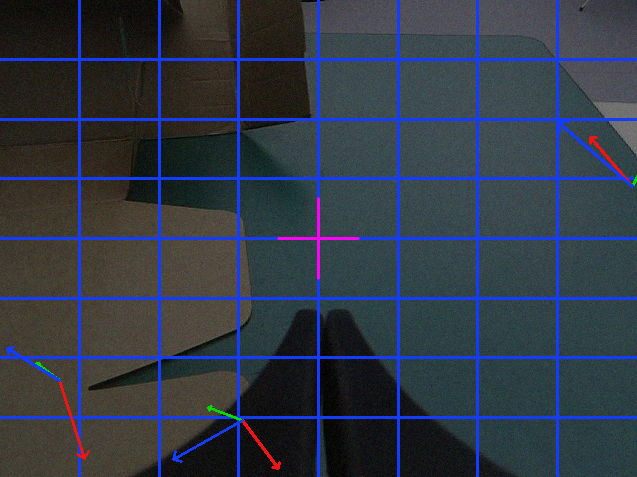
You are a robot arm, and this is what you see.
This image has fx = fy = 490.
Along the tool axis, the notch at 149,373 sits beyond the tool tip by 14.1cm.
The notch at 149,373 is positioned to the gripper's left.
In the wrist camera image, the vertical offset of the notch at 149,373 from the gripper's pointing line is 12.0cm down.
